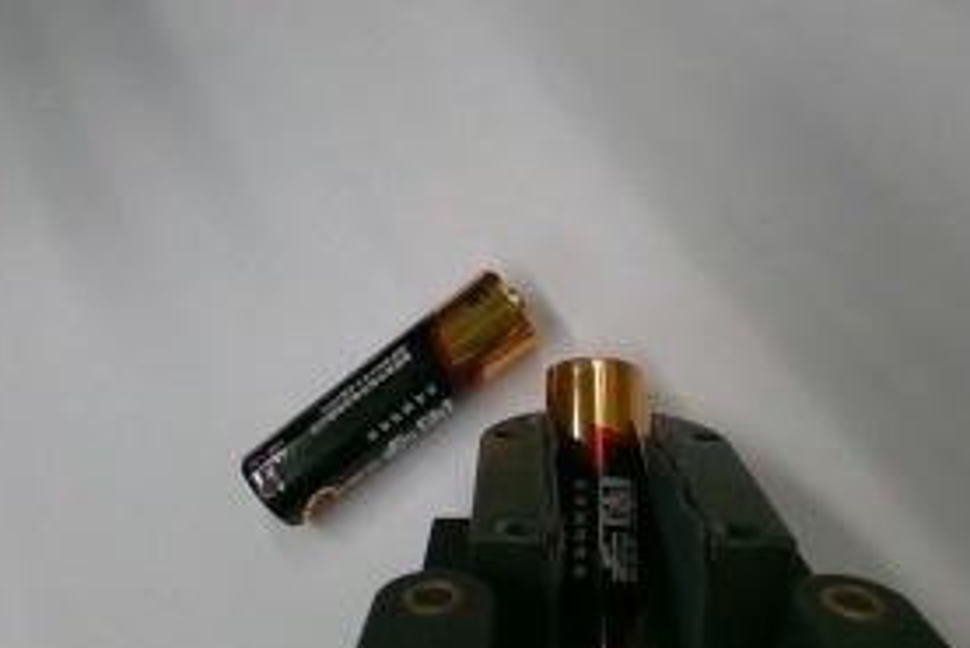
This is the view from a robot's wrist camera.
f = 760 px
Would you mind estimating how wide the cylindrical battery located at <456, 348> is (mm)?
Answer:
13 millimeters
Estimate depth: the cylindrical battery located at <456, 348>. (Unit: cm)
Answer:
11.3 centimeters
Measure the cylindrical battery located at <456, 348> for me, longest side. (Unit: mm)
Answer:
48 millimeters
